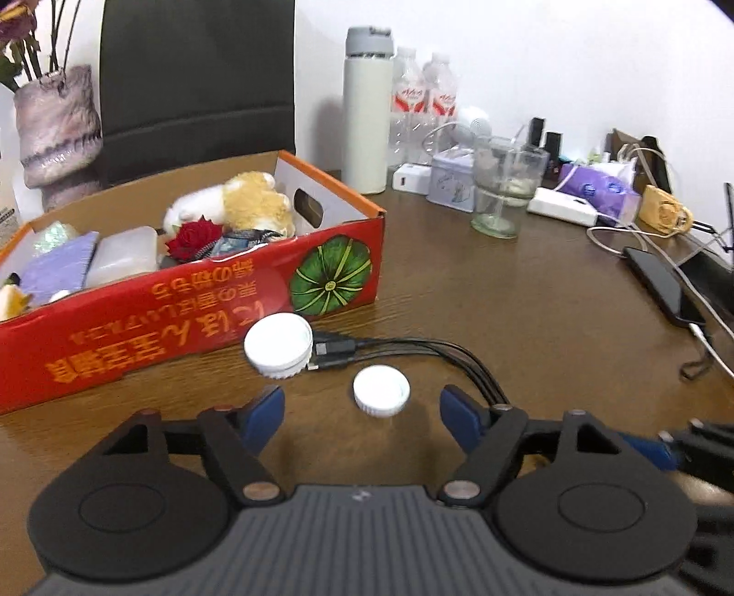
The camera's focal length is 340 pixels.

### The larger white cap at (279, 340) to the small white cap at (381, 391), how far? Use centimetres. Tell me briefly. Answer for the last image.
Looks like 6.4 centimeters.

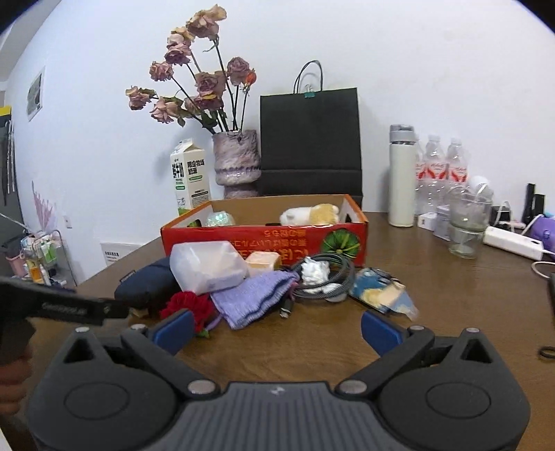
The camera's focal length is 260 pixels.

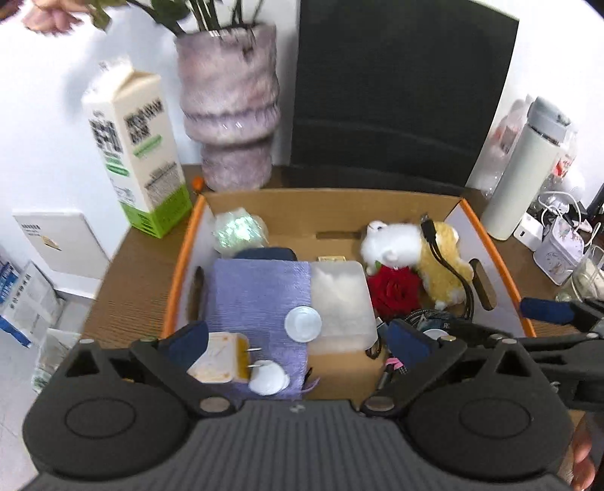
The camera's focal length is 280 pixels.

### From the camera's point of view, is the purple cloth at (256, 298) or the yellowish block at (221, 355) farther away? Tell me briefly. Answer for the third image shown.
That would be the purple cloth.

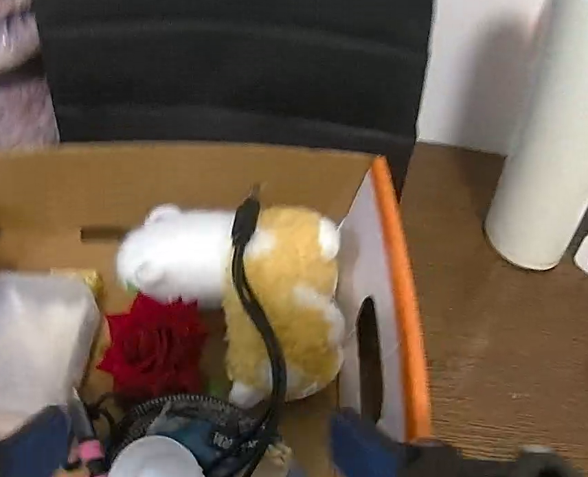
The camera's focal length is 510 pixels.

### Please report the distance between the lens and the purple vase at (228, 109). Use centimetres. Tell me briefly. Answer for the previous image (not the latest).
That's 28.2 centimeters.

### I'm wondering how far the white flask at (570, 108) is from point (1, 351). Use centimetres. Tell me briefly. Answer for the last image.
It comes to 32.3 centimeters.

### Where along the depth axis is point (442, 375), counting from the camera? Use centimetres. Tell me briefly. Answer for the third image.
It's 7.1 centimeters away.

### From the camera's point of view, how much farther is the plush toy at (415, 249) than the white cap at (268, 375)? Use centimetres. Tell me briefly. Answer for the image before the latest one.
Close to 9.2 centimeters.

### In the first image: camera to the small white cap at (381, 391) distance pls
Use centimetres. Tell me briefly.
Somewhere near 17.7 centimeters.

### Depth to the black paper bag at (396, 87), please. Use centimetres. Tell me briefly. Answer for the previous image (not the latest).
26.5 centimeters, roughly.

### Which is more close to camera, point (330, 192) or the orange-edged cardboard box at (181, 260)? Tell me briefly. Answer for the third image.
Looks like the orange-edged cardboard box at (181, 260).

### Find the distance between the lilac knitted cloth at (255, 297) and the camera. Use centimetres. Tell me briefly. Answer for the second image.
Looks like 27.9 centimeters.

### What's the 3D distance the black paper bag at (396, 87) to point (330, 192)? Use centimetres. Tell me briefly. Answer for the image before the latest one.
14.8 centimeters

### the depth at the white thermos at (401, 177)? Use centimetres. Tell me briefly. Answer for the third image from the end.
It's about 49.9 centimeters away.

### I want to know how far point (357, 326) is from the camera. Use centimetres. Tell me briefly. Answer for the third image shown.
Close to 23.7 centimeters.

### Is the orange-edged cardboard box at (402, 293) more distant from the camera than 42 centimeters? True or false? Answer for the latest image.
False

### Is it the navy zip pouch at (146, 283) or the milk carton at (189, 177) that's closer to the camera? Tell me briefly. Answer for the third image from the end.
The closer one is the navy zip pouch.

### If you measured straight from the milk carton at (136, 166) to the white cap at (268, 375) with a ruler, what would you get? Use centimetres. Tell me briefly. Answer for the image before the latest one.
Just about 24.6 centimeters.

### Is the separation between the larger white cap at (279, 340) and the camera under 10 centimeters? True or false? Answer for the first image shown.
False

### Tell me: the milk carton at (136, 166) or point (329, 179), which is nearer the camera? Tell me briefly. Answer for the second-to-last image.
The milk carton at (136, 166).

